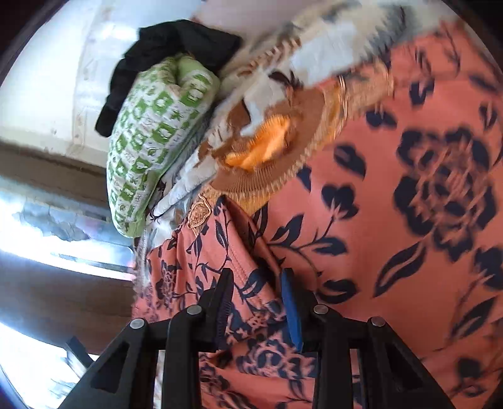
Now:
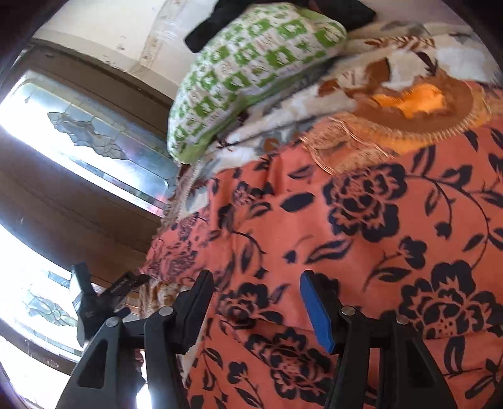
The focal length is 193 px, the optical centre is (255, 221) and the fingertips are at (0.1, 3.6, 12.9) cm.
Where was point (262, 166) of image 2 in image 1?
[171, 244]
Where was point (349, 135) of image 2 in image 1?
[210, 210]
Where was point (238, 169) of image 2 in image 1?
[160, 248]
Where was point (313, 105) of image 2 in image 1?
[193, 177]
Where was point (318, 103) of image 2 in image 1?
[195, 173]
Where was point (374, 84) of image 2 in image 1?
[236, 133]
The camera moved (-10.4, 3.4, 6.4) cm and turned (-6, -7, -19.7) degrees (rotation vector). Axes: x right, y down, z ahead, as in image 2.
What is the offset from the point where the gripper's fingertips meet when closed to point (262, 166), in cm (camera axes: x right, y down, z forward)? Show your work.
Match in image 1: (171, 244)
Lens distortion: too large to triangulate
Estimated depth ≈ 23.2 cm
Right of the camera ≈ 0.9 cm
Down from the camera ≈ -6.8 cm
From the fingertips = (right, down, depth) - fingertips = (0.9, -6.8, 23.2) - (0.1, 3.6, 12.9) = (0.8, -10.4, 10.3) cm
Between the fingers? no
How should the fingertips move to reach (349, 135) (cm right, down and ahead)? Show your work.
Match in image 1: (210, 210)
Lens distortion: too large to triangulate
Estimated depth ≈ 15.1 cm
Right of the camera ≈ 8.8 cm
Down from the camera ≈ -8.0 cm
From the fingertips = (right, down, depth) - fingertips = (8.8, -8.0, 15.1) - (0.1, 3.6, 12.9) = (8.7, -11.6, 2.2) cm
Between the fingers? no
